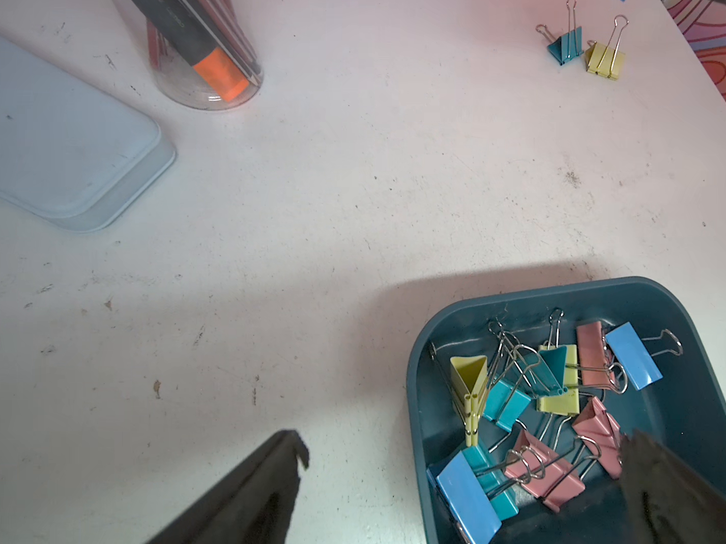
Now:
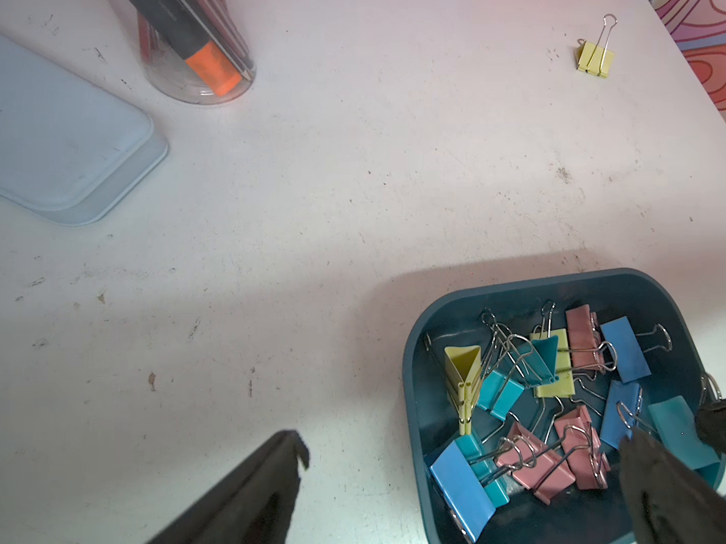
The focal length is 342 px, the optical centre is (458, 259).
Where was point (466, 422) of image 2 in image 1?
[472, 433]
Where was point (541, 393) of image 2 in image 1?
[546, 407]
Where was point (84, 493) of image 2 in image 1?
[89, 501]
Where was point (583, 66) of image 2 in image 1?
[593, 68]
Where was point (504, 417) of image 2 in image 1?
[510, 428]
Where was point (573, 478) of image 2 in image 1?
[583, 487]
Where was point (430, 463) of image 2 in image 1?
[435, 474]
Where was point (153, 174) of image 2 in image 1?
[161, 180]
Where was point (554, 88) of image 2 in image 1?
[563, 90]
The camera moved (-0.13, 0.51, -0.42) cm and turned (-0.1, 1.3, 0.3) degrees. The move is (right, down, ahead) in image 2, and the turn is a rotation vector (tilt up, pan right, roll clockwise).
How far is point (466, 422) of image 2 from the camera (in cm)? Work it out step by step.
In image 1: (472, 433)
Lens distortion: small, but non-square pixels can throw off triangulation
Depth by eye: about 23.1 cm
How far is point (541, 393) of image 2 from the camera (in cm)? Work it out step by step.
In image 1: (546, 407)
Lens distortion: small, but non-square pixels can throw off triangulation
Depth by eye: about 28.5 cm
